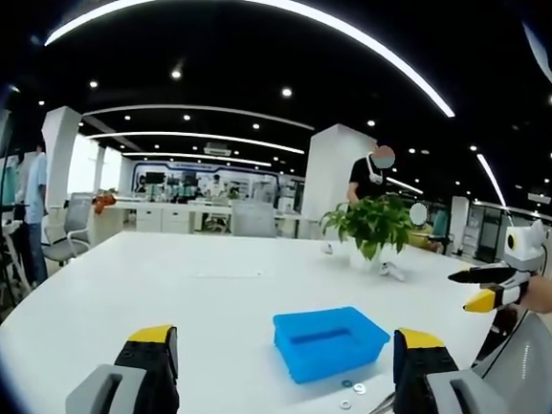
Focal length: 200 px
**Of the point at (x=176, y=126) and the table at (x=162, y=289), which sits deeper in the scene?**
the point at (x=176, y=126)

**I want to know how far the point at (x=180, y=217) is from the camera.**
2.38m

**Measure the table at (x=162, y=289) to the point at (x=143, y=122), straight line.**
4.90m

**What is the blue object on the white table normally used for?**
It is normally used for holding or storing small items.

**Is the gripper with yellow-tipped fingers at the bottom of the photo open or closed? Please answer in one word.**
Open

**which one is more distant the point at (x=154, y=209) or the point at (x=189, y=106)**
the point at (x=189, y=106)

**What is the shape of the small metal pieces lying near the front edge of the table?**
Round and ring-like

